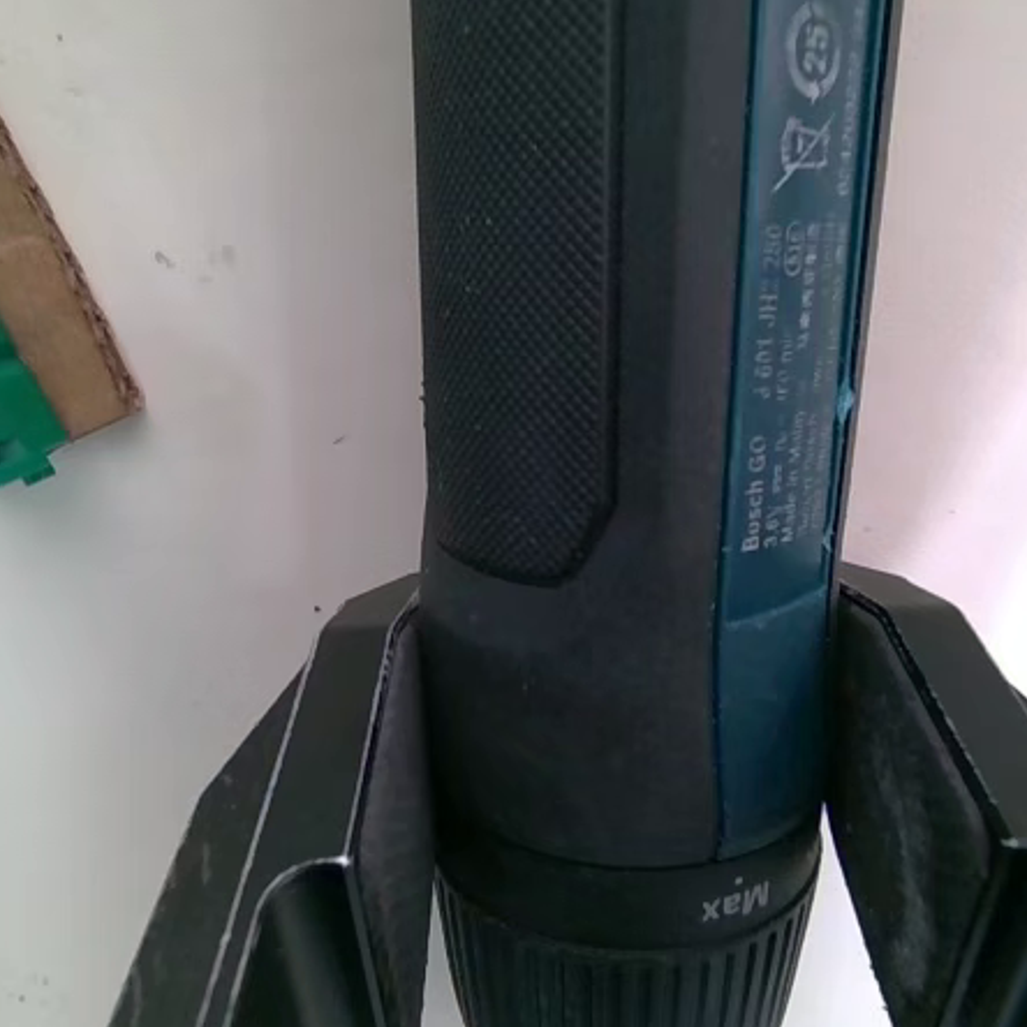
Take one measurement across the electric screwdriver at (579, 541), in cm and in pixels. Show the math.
Physical size ≈ 3.5 cm
Opposite edges: (426, 541), (836, 541)
Size in the image = 836 - 426 = 410 px
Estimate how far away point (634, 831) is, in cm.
7.5
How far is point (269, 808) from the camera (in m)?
0.063
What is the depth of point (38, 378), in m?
0.113
